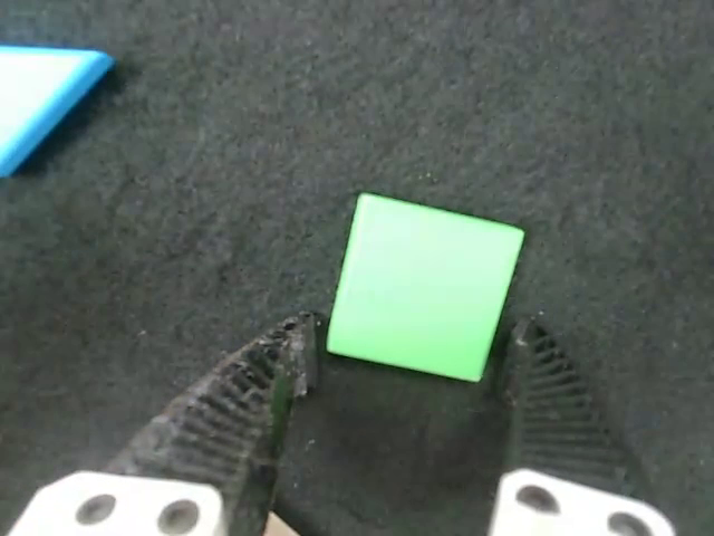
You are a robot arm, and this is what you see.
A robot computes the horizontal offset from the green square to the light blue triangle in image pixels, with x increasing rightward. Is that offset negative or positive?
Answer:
negative
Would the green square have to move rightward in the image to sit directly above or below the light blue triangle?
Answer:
no
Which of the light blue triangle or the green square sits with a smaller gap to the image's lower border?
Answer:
the green square
